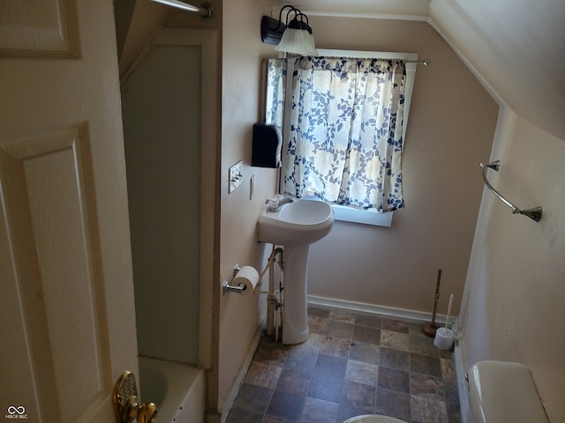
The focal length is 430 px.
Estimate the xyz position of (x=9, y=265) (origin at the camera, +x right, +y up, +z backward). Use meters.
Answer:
(-0.37, -0.07, -0.58)

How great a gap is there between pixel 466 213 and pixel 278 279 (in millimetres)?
1305

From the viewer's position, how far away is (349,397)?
2.35 m

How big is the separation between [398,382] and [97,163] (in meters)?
2.27

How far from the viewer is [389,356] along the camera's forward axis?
2.71 m

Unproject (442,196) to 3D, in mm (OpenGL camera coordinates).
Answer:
(1028, 99, -2756)

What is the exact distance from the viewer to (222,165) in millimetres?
1760

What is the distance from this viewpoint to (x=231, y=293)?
82.4 inches

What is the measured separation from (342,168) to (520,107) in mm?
1197

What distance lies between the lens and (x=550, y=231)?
1403 mm

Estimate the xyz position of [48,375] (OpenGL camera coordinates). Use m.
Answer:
(-0.37, -0.26, -0.67)

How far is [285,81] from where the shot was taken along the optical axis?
2.67 meters

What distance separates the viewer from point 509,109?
7.32 feet

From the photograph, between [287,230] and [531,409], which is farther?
[287,230]

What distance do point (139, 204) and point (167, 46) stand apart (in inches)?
26.1

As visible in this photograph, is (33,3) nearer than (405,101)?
Yes

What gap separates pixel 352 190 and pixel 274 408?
1.41 meters

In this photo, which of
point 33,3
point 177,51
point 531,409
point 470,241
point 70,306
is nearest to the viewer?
point 33,3

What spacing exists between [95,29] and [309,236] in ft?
5.99

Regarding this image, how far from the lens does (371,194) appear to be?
9.25 feet

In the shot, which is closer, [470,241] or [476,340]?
[476,340]

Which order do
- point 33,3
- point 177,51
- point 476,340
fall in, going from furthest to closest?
point 476,340
point 177,51
point 33,3

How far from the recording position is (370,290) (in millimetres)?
3086
